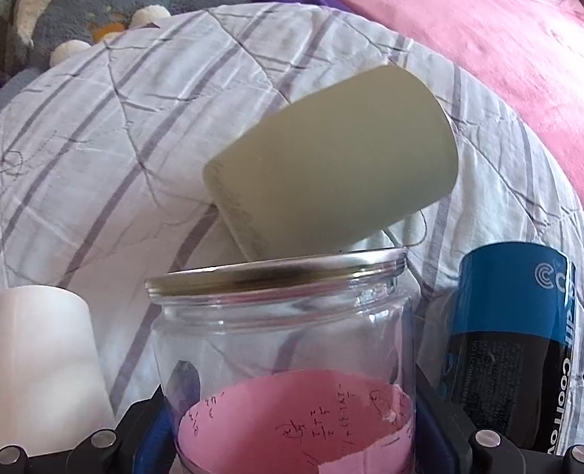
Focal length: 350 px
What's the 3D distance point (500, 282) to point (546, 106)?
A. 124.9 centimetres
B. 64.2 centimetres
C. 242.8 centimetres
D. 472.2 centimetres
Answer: B
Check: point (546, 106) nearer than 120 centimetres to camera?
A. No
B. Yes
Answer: B
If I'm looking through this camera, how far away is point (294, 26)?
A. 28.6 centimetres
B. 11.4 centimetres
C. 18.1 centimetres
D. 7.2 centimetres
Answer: A
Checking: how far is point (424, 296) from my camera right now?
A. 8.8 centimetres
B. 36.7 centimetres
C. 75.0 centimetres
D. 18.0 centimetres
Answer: D
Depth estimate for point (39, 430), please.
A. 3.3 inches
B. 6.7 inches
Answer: A
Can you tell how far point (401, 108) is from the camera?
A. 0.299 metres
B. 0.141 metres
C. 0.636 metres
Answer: B
